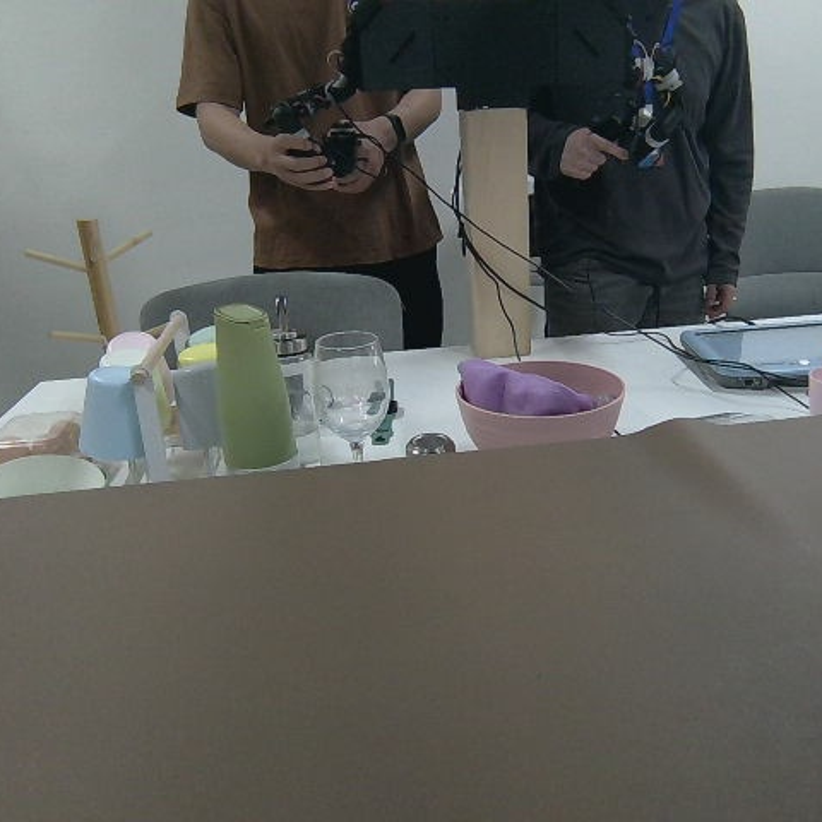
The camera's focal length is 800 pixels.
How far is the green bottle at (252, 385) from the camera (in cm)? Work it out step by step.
Actual size ≈ 5.9 cm
Opposite edges: (219, 390), (283, 381)
Size in pixels = √((283 - 219)² + (390 - 381)²) = 65 px
Depth = focal length · actual size / size in pixels = 800 · 5.9 / 65 = 72.6 cm
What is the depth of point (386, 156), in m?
1.567
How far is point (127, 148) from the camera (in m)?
2.299
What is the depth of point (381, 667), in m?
0.466
